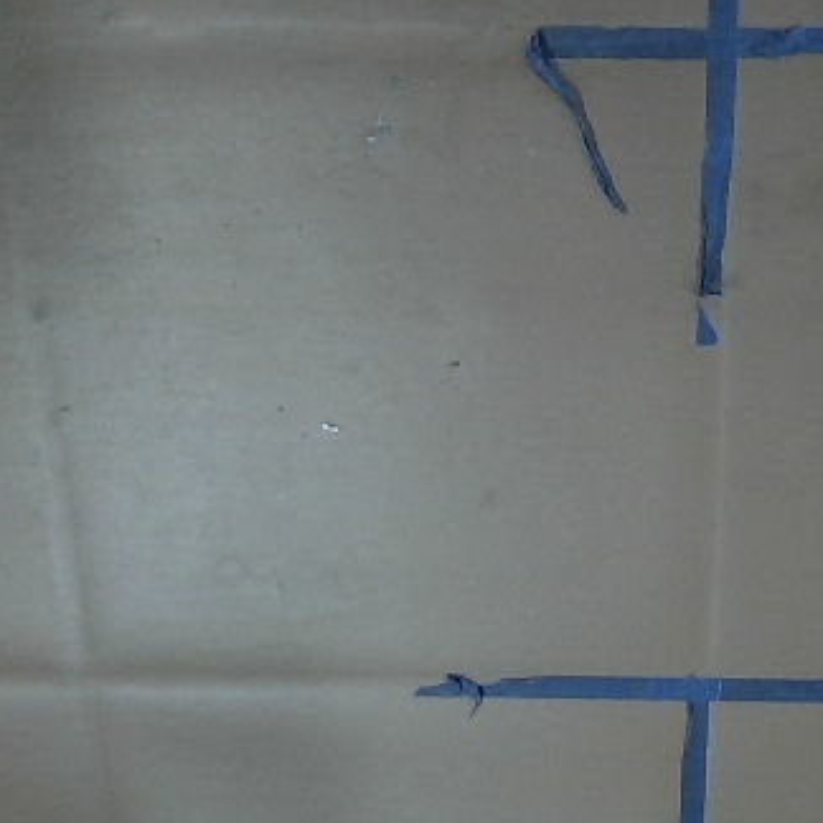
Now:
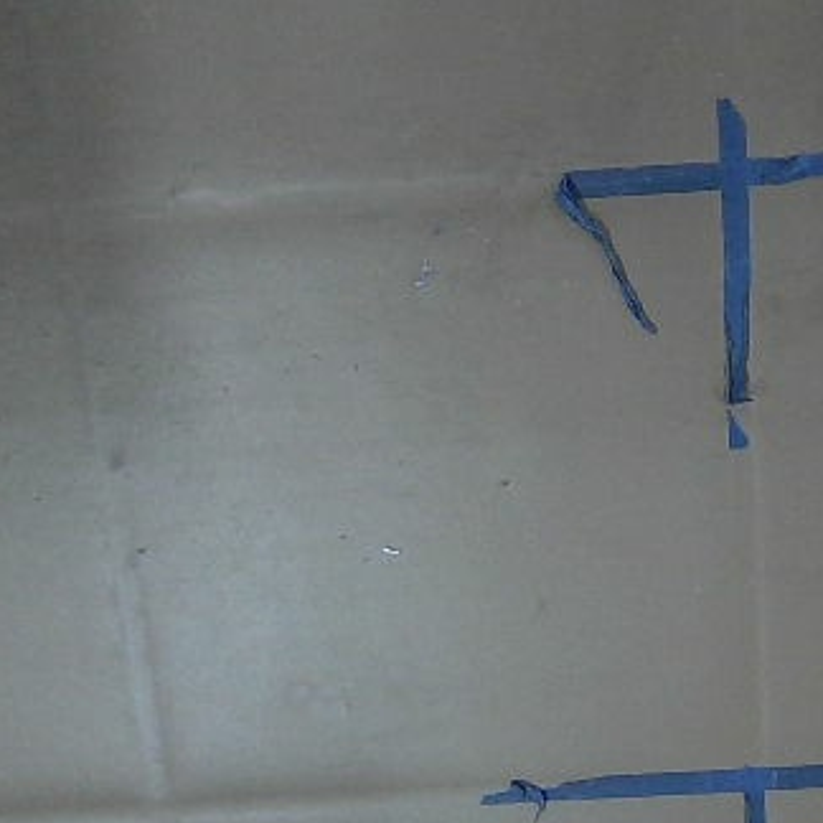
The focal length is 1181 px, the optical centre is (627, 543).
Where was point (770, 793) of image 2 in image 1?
[715, 704]
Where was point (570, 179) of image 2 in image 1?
[542, 35]
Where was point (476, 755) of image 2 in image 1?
[412, 647]
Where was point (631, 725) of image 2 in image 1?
[575, 626]
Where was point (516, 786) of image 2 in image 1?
[453, 679]
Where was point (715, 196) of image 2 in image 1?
[699, 66]
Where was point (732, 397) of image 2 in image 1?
[704, 289]
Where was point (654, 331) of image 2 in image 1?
[623, 210]
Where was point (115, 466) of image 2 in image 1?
[39, 316]
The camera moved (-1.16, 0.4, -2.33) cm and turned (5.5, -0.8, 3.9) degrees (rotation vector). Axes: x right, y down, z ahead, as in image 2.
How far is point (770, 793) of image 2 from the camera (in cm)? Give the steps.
Match in image 1: (715, 704)
Lens distortion: small
Without the rotation = (715, 704) rotated by (-5.5, 0.8, -3.9) degrees = (748, 814)
Disparity in x = 748 - 770 = -22 px
Pixels from centre = 748 - 627 = 121 px
Depth = (focal length * move right - pixels from centre * move ahead) / disparity = (1181 * (-1.16) - 121 * (-2.33)) / (-22) = (-1369.96 - (-281.93)) / (-22) = -1088.03 / (-22) = 49.5 cm
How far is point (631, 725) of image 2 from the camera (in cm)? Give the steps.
Match in image 1: (575, 626)
Lens distortion: small
Without the rotation = (575, 626) rotated by (-5.5, 0.8, -3.9) degrees = (601, 744)
Disparity in x = 601 - 631 = -30 px
Pixels from centre = 601 - 627 = -26 px
Depth = (focal length * move right - pixels from centre * move ahead) / disparity = (1181 * (-1.16) - (-26) * (-2.33)) / (-30) = (-1369.96 - 60.58) / (-30) = -1430.54 / (-30) = 47.7 cm
